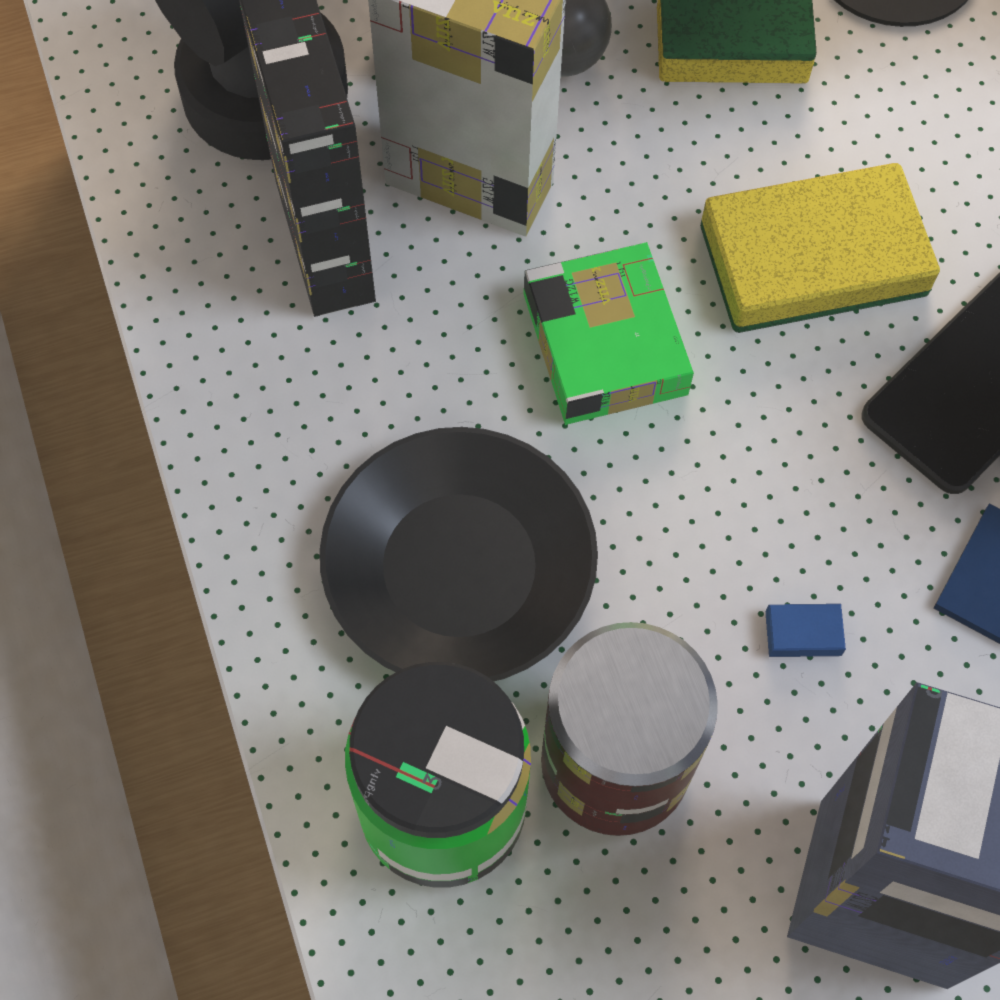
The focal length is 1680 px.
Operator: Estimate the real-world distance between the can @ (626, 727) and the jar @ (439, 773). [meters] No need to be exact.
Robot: 0.08
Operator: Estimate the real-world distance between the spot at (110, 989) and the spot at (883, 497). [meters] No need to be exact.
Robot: 0.59
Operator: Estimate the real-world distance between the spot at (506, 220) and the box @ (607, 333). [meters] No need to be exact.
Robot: 0.10
